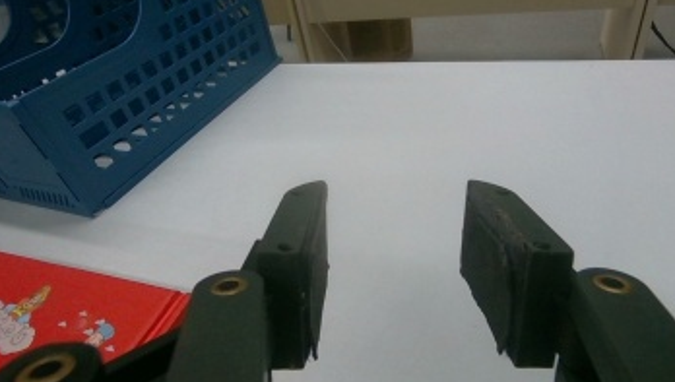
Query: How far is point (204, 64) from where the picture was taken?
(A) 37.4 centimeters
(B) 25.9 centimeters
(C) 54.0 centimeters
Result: (A)
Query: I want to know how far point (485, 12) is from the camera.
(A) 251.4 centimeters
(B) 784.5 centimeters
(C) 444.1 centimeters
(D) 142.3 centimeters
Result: (D)
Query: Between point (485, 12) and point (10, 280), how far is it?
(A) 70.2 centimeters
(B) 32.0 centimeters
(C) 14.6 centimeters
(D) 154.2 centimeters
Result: (D)
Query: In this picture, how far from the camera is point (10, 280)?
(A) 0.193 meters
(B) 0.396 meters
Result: (A)
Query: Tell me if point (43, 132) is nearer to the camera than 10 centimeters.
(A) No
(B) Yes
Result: (A)
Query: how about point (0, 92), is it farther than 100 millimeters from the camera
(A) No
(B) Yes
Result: (B)
